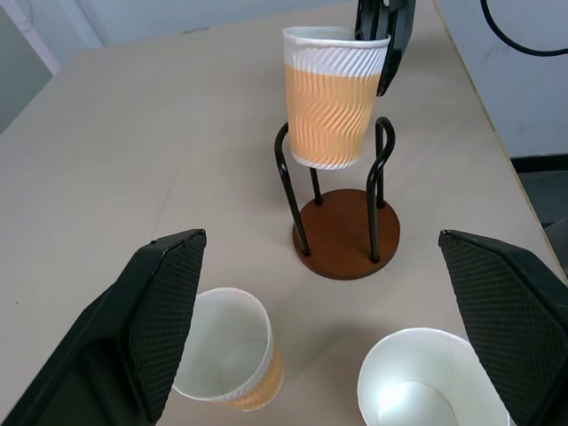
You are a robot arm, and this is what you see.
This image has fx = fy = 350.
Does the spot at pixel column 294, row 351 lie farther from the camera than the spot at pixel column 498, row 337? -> yes
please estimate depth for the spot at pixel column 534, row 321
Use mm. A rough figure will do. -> about 65 mm
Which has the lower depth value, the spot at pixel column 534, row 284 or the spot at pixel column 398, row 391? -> the spot at pixel column 534, row 284
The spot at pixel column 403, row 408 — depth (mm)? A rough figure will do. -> about 243 mm
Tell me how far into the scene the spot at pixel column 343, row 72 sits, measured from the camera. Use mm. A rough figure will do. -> about 217 mm
